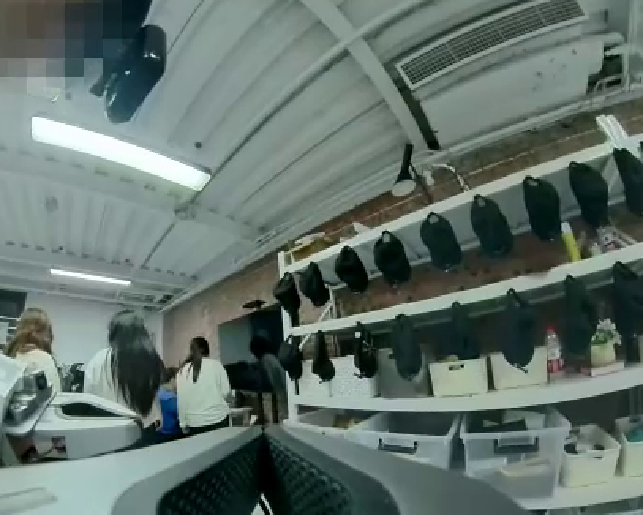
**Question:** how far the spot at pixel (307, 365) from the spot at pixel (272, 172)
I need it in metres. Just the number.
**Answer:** 1.73

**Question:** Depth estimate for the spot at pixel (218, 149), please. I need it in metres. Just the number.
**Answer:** 1.79

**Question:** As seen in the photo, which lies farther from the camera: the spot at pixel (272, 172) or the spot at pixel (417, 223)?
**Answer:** spot at pixel (272, 172)

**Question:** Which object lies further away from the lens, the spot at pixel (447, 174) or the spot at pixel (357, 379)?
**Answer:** spot at pixel (447, 174)

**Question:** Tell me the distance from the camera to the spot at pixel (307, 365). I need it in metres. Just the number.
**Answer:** 1.31

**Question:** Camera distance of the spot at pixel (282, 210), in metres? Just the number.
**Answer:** 2.75

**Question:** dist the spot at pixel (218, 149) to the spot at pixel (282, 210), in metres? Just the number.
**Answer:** 1.08

